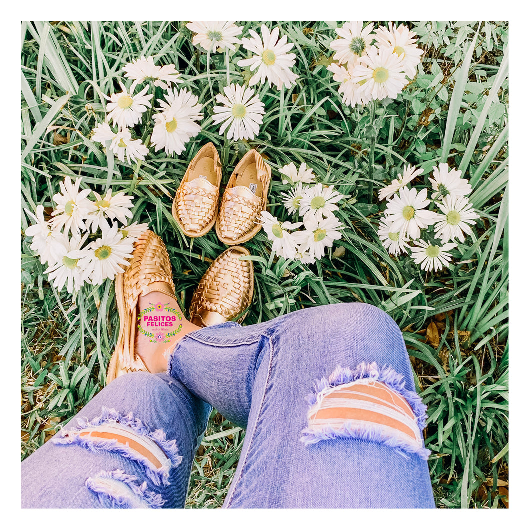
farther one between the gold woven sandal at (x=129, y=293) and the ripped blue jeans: The gold woven sandal.
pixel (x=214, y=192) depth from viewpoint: 768 mm.
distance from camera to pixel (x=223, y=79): 729 mm.
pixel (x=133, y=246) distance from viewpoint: 765 mm.
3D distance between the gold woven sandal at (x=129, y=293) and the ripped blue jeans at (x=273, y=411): 270 mm.
